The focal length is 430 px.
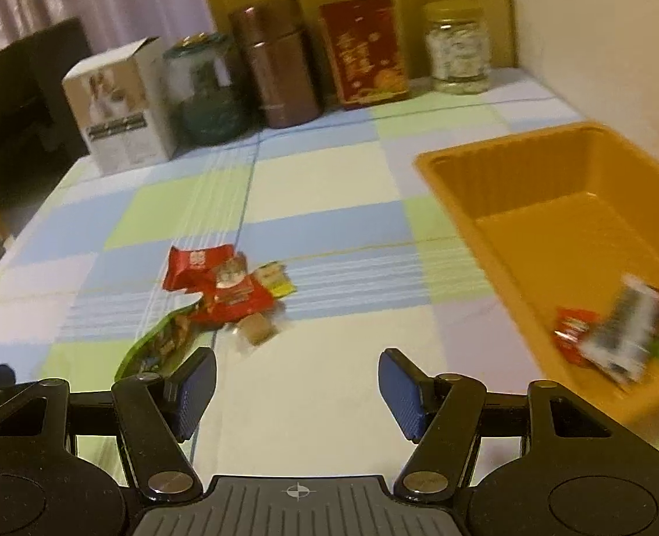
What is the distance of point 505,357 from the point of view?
27.3 centimetres

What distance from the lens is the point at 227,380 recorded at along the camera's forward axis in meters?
0.304

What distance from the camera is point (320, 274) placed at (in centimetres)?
37.4

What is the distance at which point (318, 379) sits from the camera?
0.292m

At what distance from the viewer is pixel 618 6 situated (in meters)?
0.344

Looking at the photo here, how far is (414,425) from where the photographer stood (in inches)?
3.87

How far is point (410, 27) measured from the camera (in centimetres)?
63.3

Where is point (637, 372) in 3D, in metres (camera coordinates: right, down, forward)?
(0.185, 0.063, 0.208)

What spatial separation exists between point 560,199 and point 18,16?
182.9 centimetres

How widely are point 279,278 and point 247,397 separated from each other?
0.112 meters

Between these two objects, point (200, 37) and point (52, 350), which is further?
point (200, 37)

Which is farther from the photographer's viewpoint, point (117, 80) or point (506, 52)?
point (506, 52)

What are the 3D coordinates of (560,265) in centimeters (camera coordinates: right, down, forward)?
(18.8, -0.1, 32.1)

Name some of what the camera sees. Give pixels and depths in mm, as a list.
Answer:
- orange tray (531, 182): 372 mm

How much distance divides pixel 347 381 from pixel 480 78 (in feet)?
1.708

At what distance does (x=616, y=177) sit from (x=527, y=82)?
350mm

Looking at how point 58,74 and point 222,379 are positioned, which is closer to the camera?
point 222,379

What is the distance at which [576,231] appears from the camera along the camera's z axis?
1.134 feet
